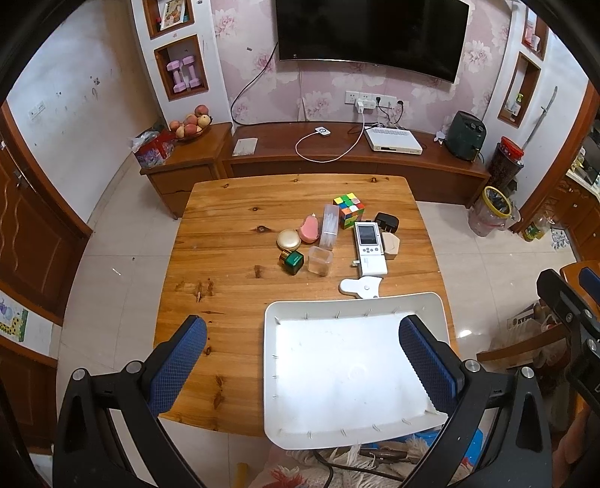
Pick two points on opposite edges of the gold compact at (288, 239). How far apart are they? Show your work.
Physical span ~ 5.1 cm
Edge pixels: (276, 239), (300, 239)
Span in pixels = 300 - 276 = 24 px
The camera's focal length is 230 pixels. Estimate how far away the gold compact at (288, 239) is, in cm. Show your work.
Depth = focal length * physical span / span in pixels = 230 * 5.1 / 24 = 48.9 cm
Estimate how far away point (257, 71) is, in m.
1.002
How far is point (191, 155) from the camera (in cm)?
100.3
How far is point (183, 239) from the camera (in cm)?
52.1
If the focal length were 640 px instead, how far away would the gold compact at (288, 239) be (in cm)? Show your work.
Depth = focal length * physical span / span in pixels = 640 * 5.1 / 24 = 136.0 cm
